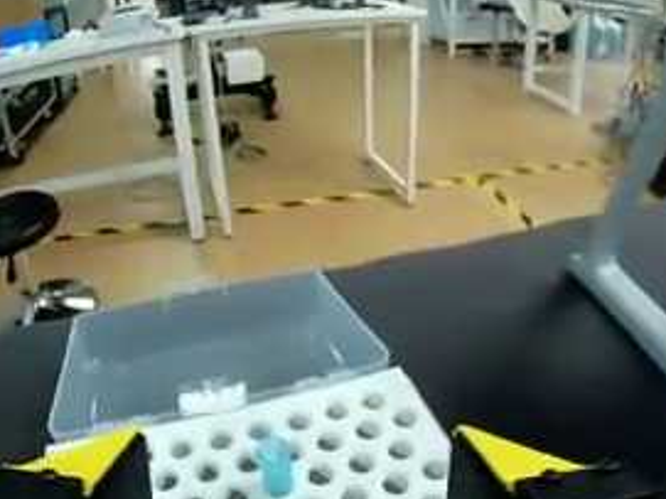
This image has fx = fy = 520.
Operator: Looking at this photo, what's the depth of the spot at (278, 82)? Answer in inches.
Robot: 140.2in
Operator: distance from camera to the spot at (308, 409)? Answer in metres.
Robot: 0.167m
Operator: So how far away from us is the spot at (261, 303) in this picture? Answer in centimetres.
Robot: 27.3cm
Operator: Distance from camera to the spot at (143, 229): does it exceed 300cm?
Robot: no
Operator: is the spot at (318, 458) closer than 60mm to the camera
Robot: no
